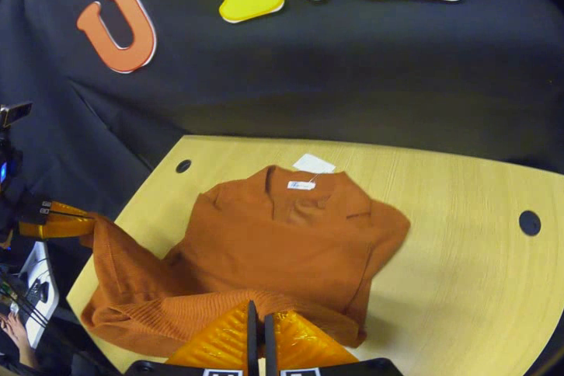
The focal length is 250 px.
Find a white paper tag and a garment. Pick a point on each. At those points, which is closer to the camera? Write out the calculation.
White paper tag: pixel (312, 163), depth ≈ 53.0 cm
Garment: pixel (275, 239), depth ≈ 42.1 cm
Comparison: 42.1 < 53.0
Answer: garment
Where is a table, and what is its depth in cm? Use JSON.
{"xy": [461, 278], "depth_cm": 25.5}
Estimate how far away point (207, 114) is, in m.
0.619
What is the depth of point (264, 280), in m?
0.371
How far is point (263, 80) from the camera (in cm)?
41.5
